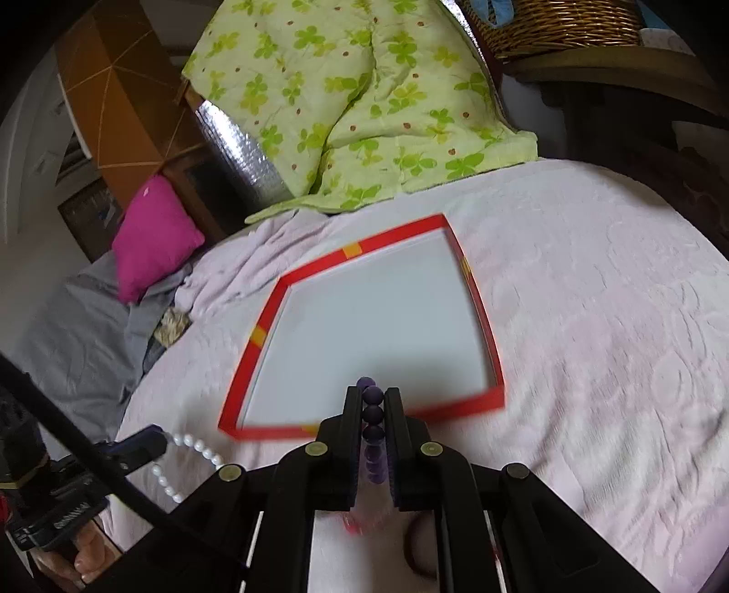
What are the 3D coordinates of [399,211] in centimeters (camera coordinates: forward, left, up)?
(50.3, -5.7, 20.9)

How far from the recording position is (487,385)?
19.3cm

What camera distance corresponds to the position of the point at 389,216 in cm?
50.5

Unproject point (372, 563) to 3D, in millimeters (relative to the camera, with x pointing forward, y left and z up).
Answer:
(134, -2, -160)

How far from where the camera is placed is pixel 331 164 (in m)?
0.753

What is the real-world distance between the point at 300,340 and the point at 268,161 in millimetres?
846

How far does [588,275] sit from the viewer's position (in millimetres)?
217

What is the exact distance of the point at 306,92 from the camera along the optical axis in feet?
2.000

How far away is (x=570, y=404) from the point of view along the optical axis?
0.504ft

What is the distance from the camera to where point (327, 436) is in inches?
3.61

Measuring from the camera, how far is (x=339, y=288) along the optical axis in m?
0.368

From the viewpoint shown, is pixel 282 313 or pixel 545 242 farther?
pixel 282 313

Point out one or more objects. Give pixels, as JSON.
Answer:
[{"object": "purple bead bracelet", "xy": [374, 412]}]

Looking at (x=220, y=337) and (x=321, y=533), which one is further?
(x=220, y=337)

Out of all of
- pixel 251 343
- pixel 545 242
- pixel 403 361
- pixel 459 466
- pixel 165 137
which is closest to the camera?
pixel 459 466

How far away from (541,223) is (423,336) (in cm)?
23.3

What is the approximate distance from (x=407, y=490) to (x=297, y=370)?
0.798 ft

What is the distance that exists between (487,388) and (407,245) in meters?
0.237
